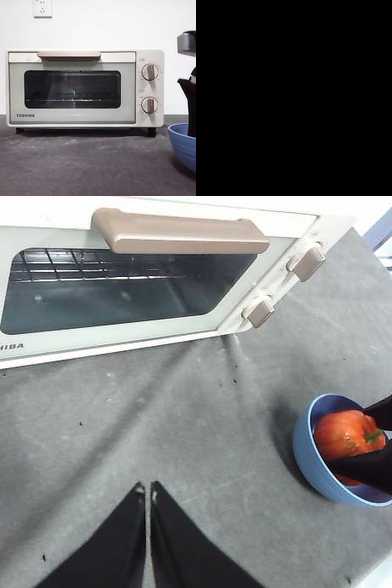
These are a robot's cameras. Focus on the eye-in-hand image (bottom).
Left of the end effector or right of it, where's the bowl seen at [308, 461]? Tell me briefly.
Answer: Going by the photo, right.
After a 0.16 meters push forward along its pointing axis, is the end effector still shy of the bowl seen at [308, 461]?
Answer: yep
